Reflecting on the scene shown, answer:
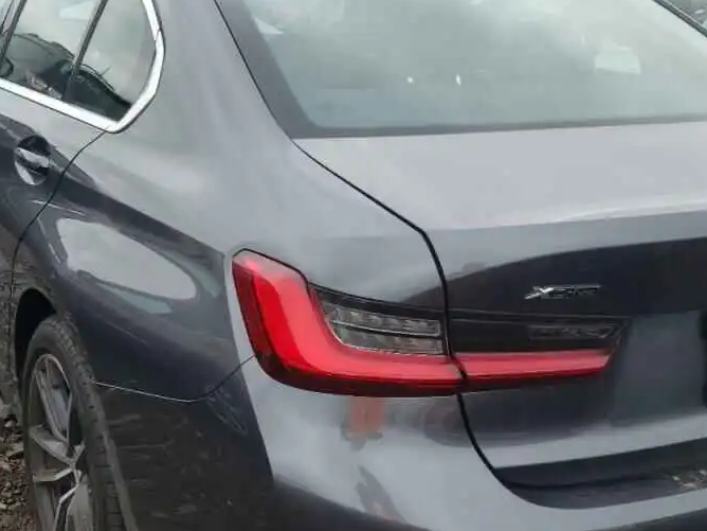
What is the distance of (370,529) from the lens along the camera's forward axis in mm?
1711

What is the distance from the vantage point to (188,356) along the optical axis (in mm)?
1956

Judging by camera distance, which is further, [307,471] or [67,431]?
[67,431]

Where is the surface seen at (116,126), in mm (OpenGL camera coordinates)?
(-501, 293, -2418)

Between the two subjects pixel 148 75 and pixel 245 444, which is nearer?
pixel 245 444

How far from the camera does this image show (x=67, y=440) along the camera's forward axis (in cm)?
261

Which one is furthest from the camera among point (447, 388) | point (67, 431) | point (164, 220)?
point (67, 431)

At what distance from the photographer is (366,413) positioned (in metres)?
1.75

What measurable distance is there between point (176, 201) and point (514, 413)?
0.75 metres

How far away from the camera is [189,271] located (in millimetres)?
2003

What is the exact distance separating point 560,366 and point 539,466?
0.53 feet

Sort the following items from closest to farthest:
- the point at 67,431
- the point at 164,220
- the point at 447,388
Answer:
1. the point at 447,388
2. the point at 164,220
3. the point at 67,431

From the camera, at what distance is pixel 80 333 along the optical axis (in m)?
2.35

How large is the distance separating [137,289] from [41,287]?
498mm

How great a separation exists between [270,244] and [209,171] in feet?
0.97

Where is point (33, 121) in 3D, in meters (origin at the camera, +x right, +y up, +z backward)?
(-0.79, 0.35, -2.80)

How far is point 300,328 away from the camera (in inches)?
69.7

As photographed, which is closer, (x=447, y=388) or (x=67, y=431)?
(x=447, y=388)

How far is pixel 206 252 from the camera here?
1976mm

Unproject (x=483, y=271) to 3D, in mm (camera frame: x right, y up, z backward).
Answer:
(197, -10, -1732)

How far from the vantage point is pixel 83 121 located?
258cm

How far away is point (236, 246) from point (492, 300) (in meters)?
0.46

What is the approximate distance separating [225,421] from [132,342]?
0.35 m
